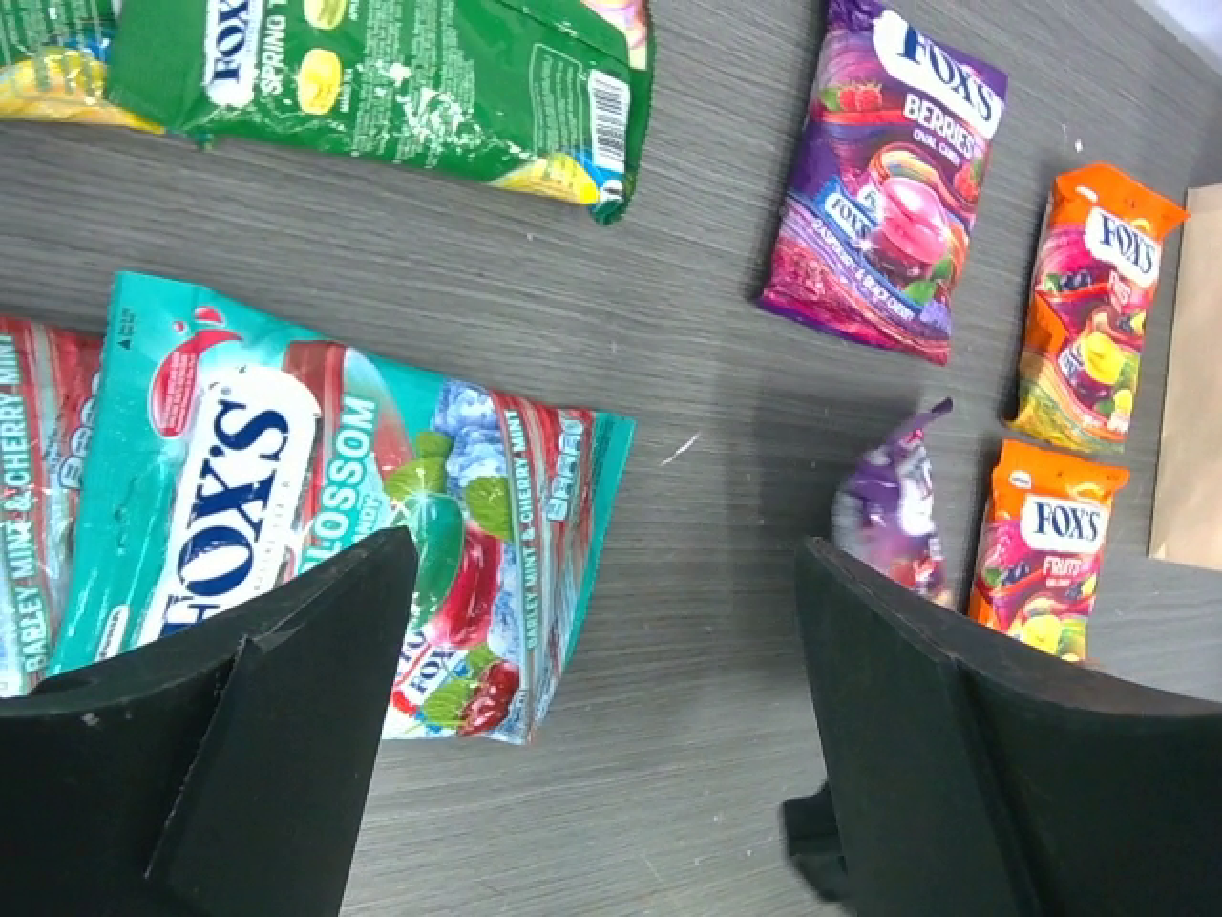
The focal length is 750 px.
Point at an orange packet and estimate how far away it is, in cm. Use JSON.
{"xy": [1110, 224], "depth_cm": 45.5}
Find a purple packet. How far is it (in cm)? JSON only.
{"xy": [905, 109], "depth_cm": 34.2}
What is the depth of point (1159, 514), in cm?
57.0
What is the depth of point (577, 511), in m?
0.292
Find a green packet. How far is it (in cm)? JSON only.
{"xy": [506, 94], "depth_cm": 24.5}
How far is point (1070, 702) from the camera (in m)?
0.066
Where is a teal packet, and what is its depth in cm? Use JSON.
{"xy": [260, 444], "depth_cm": 21.8}
